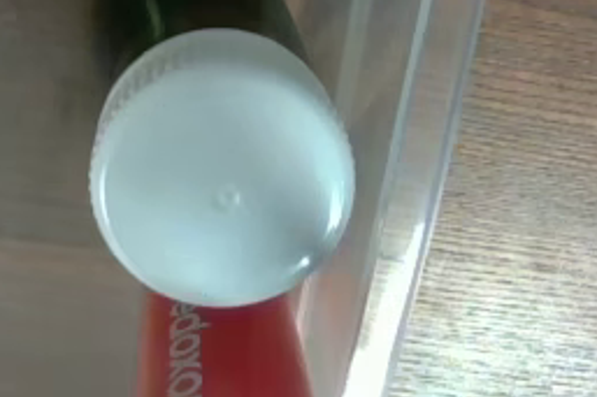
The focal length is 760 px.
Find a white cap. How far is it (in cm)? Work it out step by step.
Position in the image: (221, 165)
Opposite edges: (223, 31), (223, 305)
Span in pixels = 305 − 31 = 274 px
Real span ≈ 3.1 cm
Distance from the camera = focal length × real span / span in pixels = 760 × 3.1 / 274 = 8.6 cm
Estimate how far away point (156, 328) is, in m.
0.111
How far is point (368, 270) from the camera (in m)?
0.218
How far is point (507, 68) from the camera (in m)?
0.197
